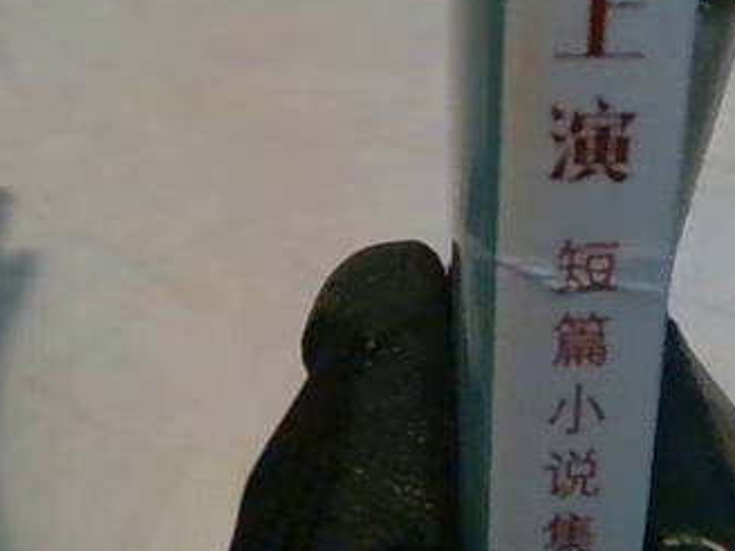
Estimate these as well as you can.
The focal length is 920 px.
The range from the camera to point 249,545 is 6.5 cm.
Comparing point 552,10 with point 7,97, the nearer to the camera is point 552,10.
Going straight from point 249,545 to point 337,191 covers 42.1 cm.
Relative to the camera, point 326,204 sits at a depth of 47.4 cm.
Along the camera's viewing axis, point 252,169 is 50.8 cm out.
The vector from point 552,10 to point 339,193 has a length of 42.7 cm.
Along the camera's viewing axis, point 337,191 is 48.1 cm out.
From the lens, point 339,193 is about 47.9 cm away.
